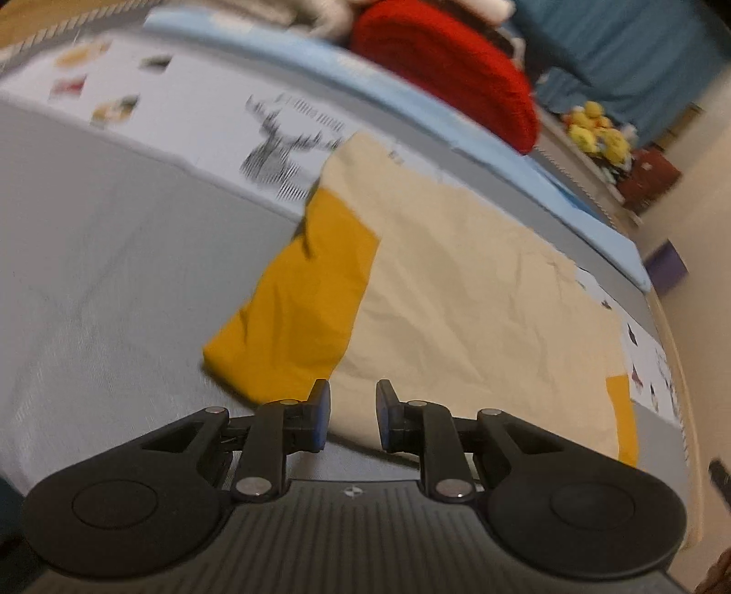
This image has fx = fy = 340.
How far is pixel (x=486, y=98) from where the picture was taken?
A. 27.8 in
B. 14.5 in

A

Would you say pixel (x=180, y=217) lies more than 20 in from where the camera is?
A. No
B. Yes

A

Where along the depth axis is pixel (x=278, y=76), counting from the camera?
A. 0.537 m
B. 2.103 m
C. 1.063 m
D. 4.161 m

A

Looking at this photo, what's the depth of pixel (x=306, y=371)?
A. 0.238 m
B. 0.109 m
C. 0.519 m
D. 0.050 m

A

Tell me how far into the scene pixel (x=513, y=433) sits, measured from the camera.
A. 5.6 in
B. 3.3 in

B

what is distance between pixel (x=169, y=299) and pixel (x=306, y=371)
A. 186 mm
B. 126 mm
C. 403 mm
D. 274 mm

B

